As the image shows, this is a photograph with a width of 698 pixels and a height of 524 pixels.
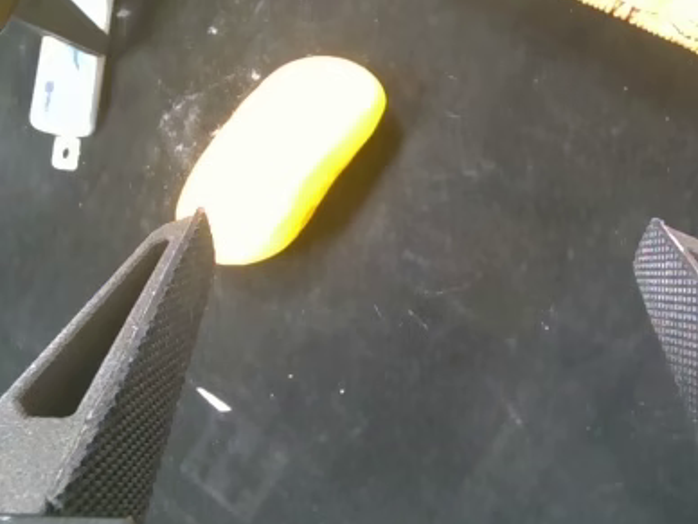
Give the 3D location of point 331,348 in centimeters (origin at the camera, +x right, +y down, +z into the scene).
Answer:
(-0.8, 4.5, 30.4)

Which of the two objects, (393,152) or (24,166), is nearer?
(393,152)

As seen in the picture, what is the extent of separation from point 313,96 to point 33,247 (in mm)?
211

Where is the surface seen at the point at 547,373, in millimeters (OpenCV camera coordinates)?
(94, 52, 270)

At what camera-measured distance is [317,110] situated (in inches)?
10.87

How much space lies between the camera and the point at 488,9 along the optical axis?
28.5 centimetres

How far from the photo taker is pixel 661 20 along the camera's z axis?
0.25 metres

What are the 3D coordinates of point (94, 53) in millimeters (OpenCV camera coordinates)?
(-140, -115, 329)

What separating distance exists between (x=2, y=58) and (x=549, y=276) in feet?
1.18

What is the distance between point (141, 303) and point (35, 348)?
30.1 cm

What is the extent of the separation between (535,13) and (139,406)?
0.860 feet

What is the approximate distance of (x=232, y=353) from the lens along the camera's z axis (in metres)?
0.32

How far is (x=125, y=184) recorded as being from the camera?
0.35 meters

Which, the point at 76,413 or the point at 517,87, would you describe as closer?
the point at 76,413

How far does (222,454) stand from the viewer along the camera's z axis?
322 mm

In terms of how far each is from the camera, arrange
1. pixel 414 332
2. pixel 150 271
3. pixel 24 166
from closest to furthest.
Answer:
pixel 150 271 → pixel 414 332 → pixel 24 166

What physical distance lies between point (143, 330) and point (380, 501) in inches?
8.88

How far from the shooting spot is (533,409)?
10.66 inches

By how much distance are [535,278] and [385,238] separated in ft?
0.25

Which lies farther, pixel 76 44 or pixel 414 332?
pixel 76 44

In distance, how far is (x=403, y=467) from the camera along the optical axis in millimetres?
290

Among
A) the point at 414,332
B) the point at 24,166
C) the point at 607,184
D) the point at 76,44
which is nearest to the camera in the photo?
the point at 607,184

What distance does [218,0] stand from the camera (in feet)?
1.10
